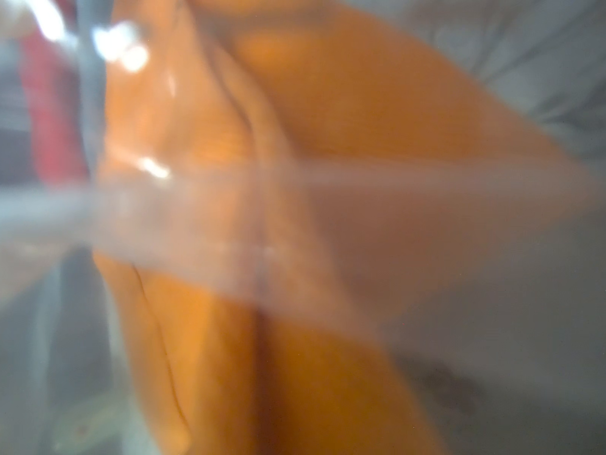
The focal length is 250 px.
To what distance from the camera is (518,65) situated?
2.78 inches

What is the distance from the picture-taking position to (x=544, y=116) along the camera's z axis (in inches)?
2.69

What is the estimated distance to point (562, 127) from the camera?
2.60 inches

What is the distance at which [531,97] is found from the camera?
70 mm
